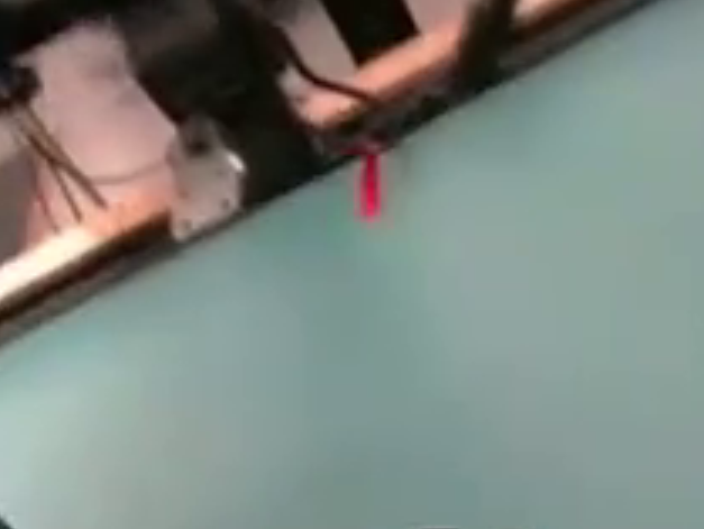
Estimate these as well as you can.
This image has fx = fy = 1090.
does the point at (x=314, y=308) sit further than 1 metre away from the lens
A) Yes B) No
B)
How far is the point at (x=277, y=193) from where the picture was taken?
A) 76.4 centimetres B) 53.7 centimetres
A)
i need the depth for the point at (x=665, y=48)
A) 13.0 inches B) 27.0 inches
B)
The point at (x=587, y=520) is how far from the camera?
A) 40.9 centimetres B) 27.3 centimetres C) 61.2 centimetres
A)
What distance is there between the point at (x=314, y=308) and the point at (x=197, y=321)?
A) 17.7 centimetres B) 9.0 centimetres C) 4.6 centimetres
B)
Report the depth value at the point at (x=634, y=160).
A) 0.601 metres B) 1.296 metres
A)
